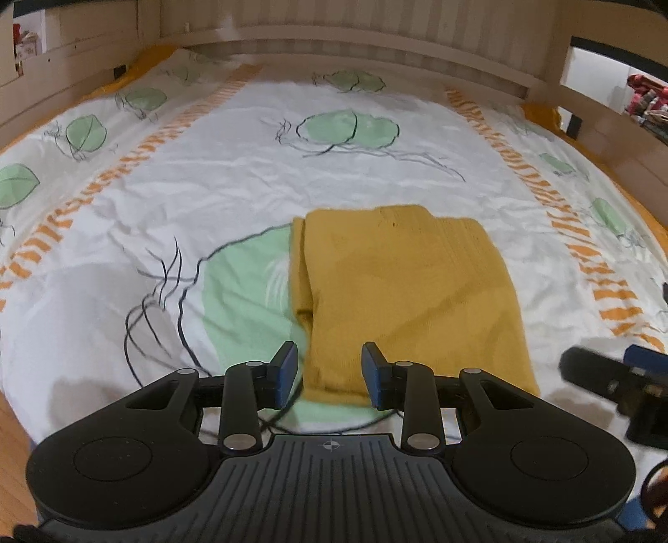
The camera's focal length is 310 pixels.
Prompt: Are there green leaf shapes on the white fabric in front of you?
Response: Yes, there are.

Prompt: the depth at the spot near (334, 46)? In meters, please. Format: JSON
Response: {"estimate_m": 1.046}

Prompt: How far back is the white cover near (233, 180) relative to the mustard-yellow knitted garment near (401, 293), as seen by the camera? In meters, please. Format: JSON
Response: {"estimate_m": 0.171}

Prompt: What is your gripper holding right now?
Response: Nothing; it looks empty.

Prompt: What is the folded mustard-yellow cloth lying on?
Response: The white leaf-patterned fabric.

